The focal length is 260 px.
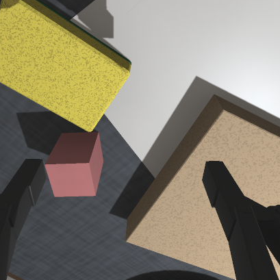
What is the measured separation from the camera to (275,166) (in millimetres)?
231

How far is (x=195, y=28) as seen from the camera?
8.00 inches

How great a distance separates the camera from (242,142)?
0.717 feet

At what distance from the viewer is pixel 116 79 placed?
0.19 metres

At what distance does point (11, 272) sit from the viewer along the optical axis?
390 mm

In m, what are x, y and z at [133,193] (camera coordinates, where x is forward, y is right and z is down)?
(0.299, -0.008, 0.062)

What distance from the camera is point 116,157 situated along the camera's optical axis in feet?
0.89

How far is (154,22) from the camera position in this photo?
7.92 inches

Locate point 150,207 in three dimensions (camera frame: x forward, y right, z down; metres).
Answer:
(0.263, 0.010, 0.069)

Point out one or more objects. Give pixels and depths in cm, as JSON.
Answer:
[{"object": "block", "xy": [75, 164], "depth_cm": 21.3}, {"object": "box", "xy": [260, 176], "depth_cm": 23.8}, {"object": "sponge", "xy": [52, 60], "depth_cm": 18.7}]

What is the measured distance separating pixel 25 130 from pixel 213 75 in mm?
188

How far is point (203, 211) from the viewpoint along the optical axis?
0.862 ft
